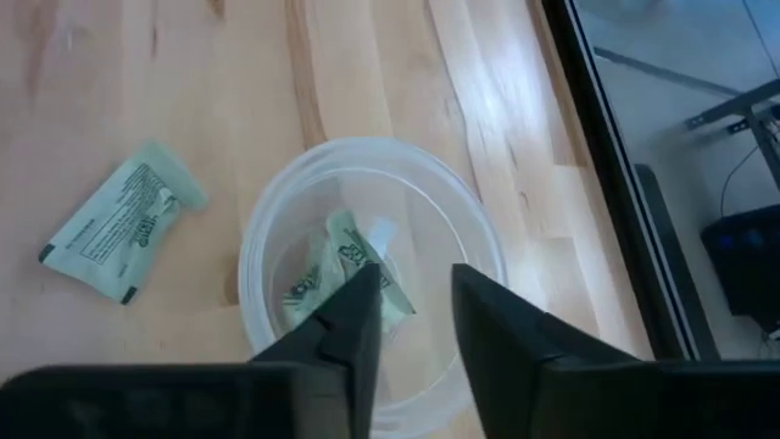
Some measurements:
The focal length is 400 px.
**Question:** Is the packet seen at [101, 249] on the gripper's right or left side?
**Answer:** left

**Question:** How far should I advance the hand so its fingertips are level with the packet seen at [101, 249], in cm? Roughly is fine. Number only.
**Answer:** 3

